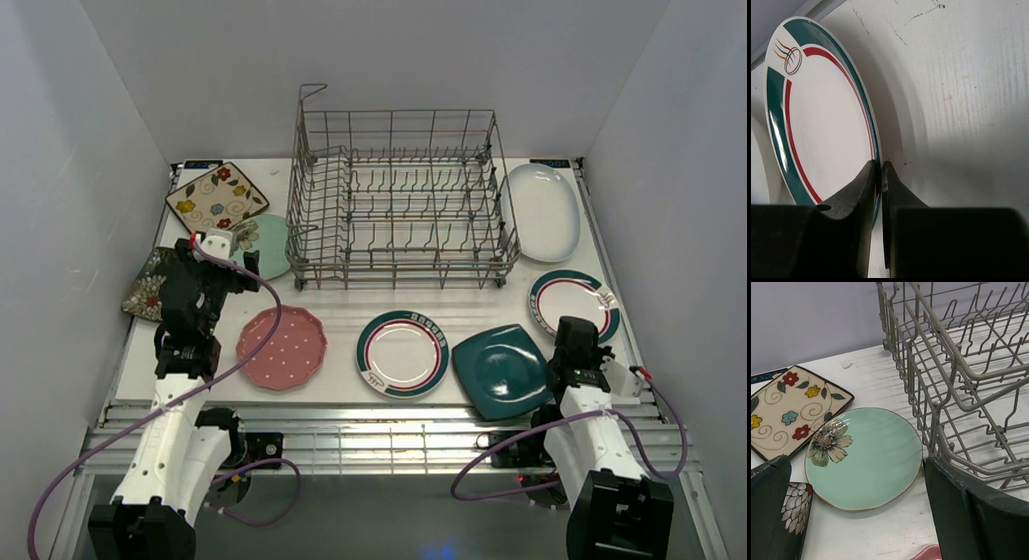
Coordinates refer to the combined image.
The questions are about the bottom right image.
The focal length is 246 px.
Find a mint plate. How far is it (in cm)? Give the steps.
Location: (863, 457)
Opposite edges: (814, 490), (913, 427)
Span in the image = sqrt((913 - 814)^2 + (490 - 427)^2) = 117 px
Real span: about 19.7 cm
Distance from the camera = focal length * real span / span in the image = 246 * 19.7 / 117 = 41.4 cm
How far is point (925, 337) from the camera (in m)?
0.275
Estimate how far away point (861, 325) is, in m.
0.578
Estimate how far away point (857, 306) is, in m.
0.542
